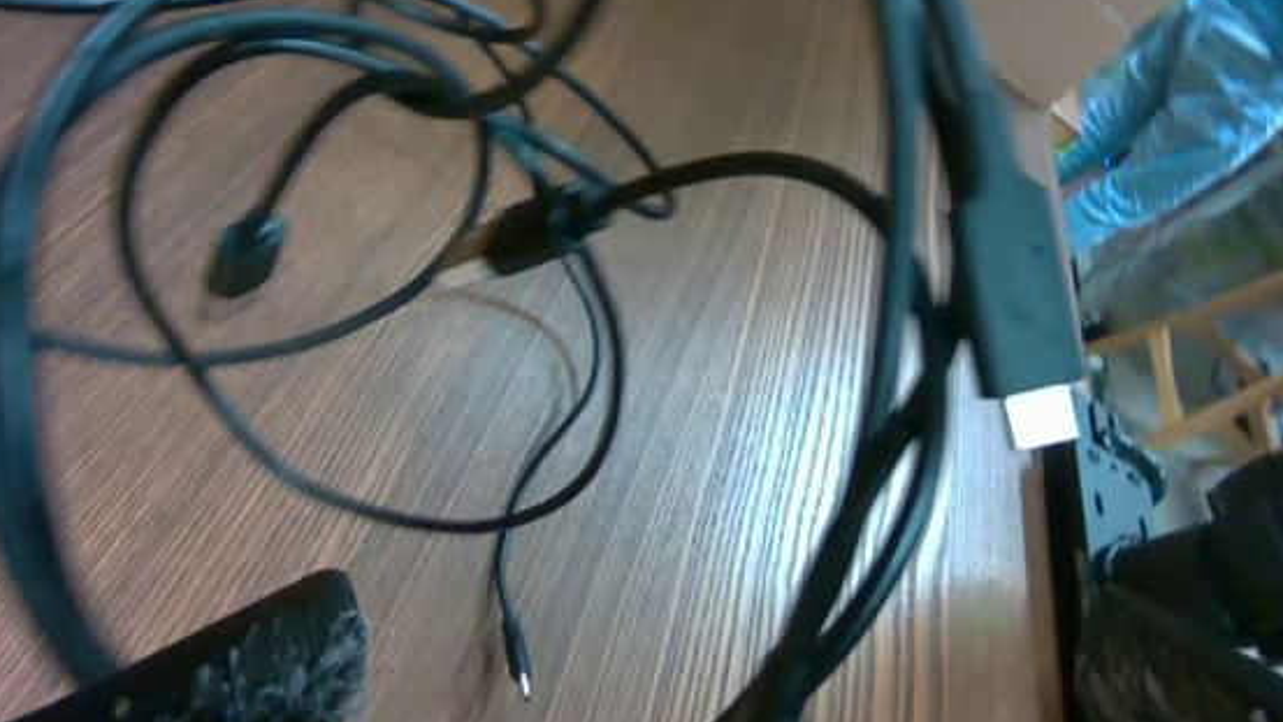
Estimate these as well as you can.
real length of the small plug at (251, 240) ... 3 centimeters.
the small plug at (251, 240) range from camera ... 28 centimeters.
